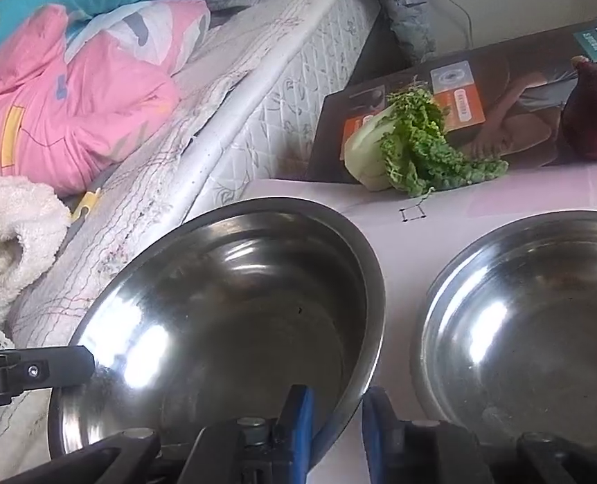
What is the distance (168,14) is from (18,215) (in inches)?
23.10

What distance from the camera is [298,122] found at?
3.147 ft

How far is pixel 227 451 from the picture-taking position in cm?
8.5

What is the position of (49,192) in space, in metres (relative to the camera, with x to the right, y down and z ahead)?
(-0.342, -0.072, 0.654)

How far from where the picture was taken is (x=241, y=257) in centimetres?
23.2

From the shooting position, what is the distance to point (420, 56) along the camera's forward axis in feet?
5.188

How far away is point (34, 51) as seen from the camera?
2.334 feet

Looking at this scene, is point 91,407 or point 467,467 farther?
point 91,407

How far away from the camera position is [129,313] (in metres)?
0.233

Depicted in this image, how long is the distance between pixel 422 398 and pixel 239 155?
1.956ft

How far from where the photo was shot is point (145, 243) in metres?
0.583

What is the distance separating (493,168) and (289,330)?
1.097ft

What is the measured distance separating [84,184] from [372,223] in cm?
49.9

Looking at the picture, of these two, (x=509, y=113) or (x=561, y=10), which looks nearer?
(x=509, y=113)

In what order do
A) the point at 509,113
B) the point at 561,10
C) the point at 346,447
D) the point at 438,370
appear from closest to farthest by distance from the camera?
the point at 438,370 < the point at 346,447 < the point at 509,113 < the point at 561,10

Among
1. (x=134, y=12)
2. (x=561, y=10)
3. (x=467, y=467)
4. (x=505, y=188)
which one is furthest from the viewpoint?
(x=561, y=10)

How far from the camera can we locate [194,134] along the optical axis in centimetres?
71.6

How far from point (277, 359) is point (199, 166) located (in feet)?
1.658

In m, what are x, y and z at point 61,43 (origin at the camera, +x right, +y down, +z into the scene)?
(-0.403, -0.338, 0.768)

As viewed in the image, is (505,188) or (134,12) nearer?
(505,188)

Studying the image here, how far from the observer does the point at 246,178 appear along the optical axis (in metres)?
0.791

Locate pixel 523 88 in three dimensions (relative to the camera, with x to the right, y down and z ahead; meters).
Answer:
(0.275, -0.195, 0.584)

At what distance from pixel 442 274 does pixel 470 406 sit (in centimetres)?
8.1
